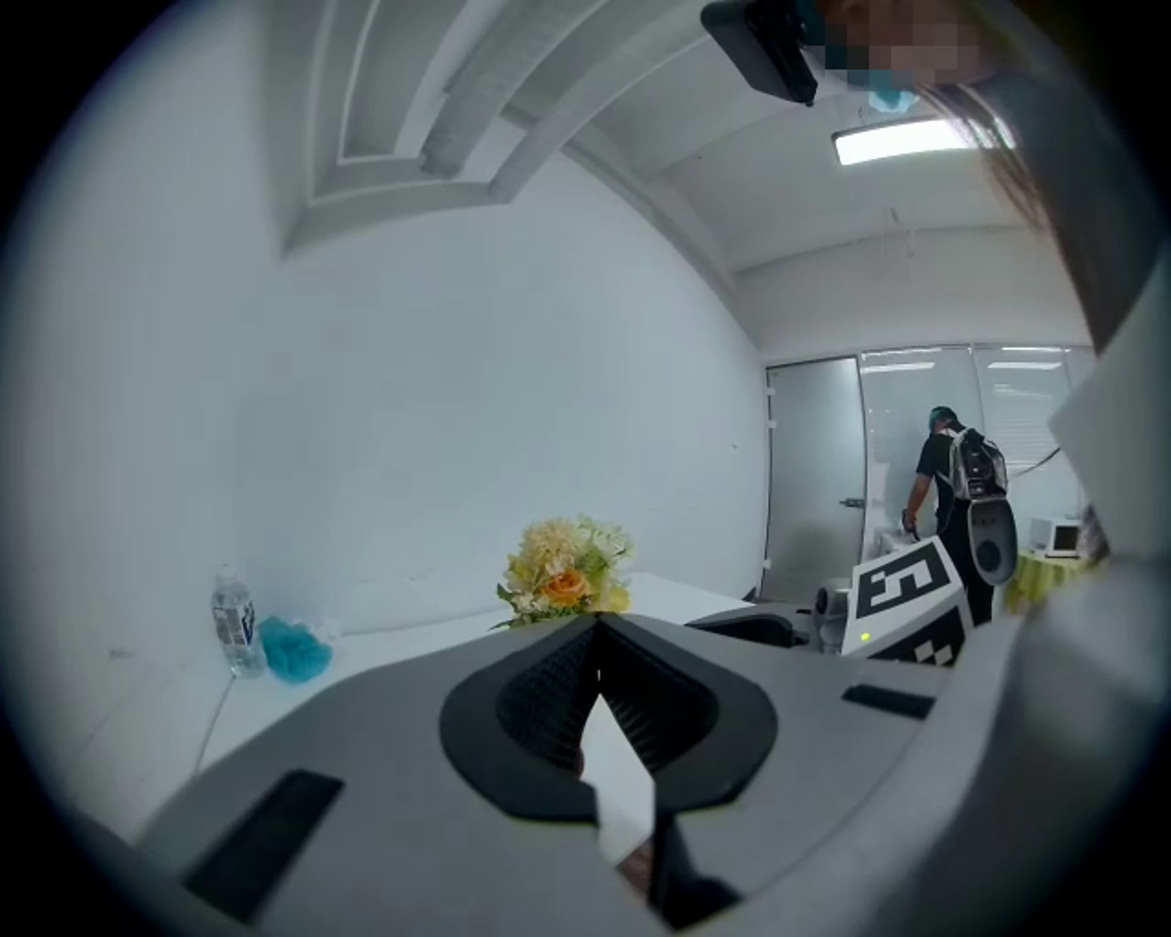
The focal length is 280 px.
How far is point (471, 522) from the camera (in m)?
0.614
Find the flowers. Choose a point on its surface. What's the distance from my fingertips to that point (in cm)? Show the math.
Where the fingertips would meet: pixel (604, 596), depth: about 11.0 cm
Flowers: pixel (566, 566), depth: about 23.3 cm
Ahead = object depth - fingertip depth = 23.3 - 11.0 = 12.3 cm
Right of the fingertips: about -2.5 cm
Down from the fingertips: about 3.1 cm
Total distance = sqrt(ahead^2 + right^2 + down^2) = sqrt(12.3^2 + (-2.5)^2 + 3.1^2) = 12.9 cm
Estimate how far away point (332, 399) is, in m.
0.427
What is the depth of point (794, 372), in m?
1.860
